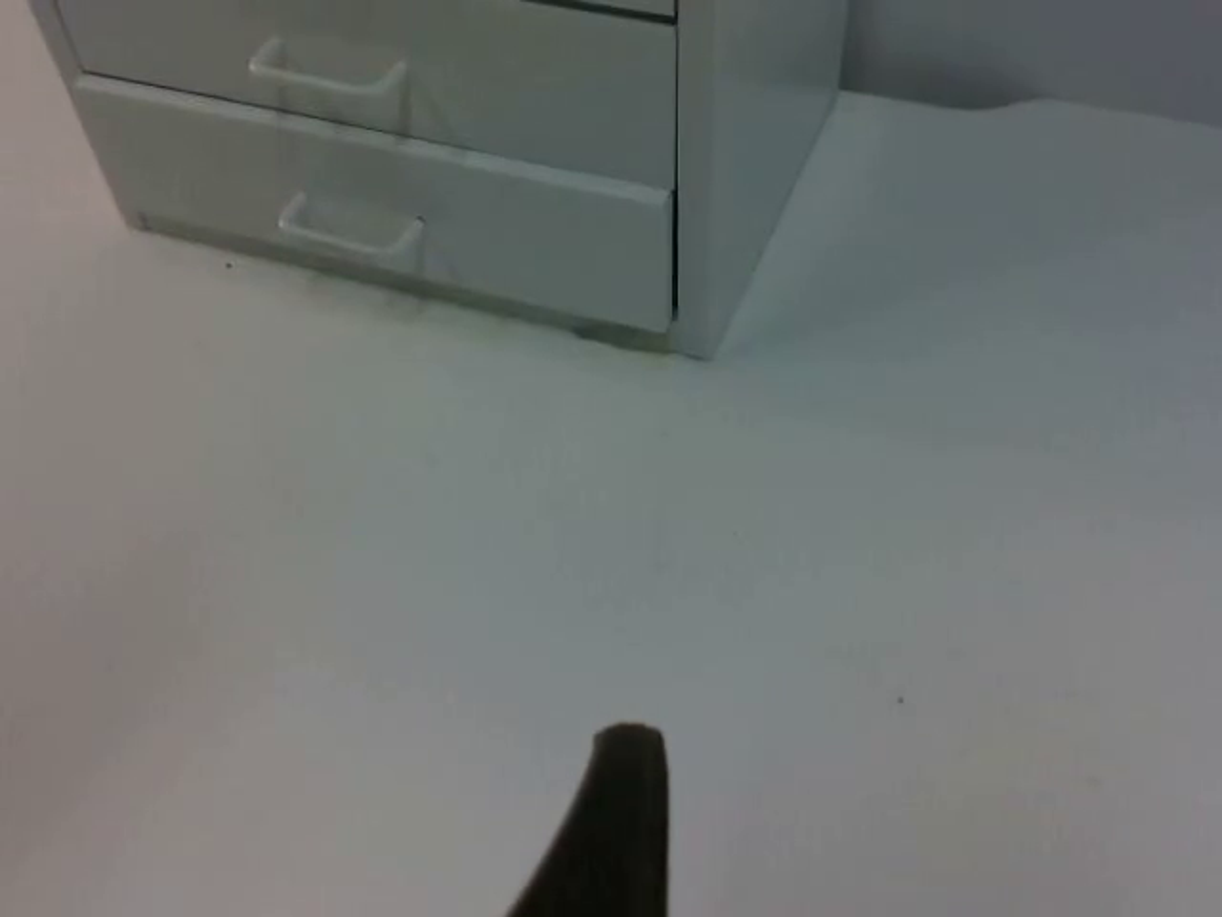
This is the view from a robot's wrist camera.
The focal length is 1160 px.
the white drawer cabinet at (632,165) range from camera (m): 0.501
